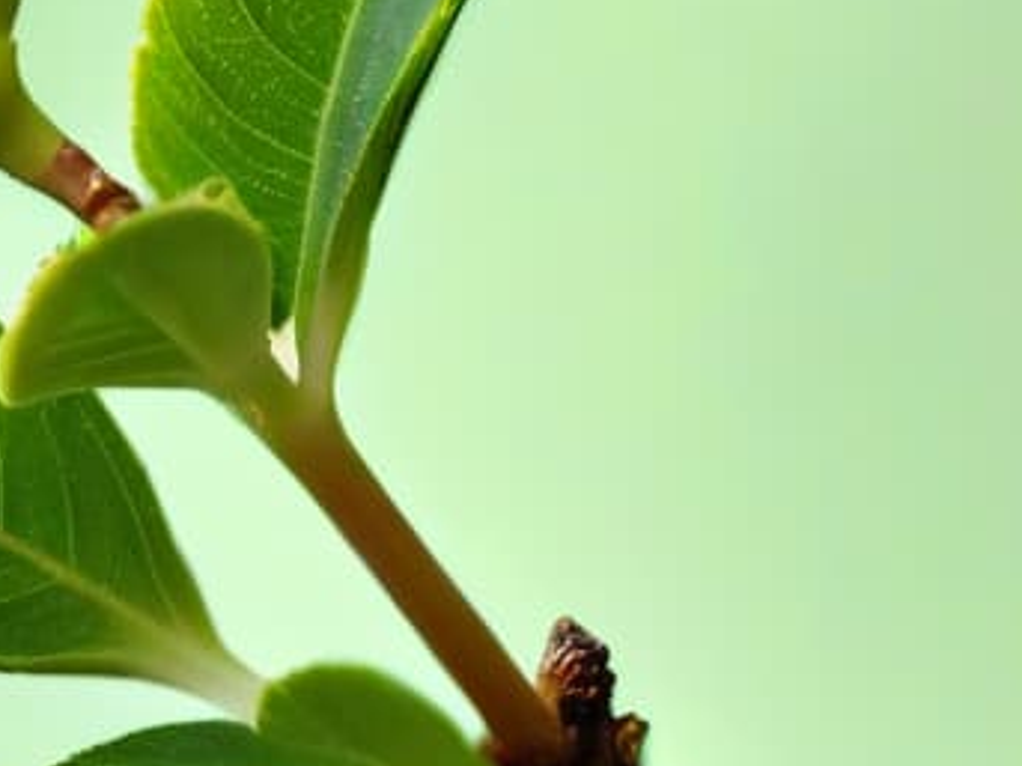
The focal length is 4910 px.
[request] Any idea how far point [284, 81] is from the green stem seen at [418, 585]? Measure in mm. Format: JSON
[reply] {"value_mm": 20}
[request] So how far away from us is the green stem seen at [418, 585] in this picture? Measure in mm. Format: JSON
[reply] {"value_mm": 186}
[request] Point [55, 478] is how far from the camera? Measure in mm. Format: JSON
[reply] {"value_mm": 193}
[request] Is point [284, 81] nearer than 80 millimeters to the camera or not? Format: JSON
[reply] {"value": false}
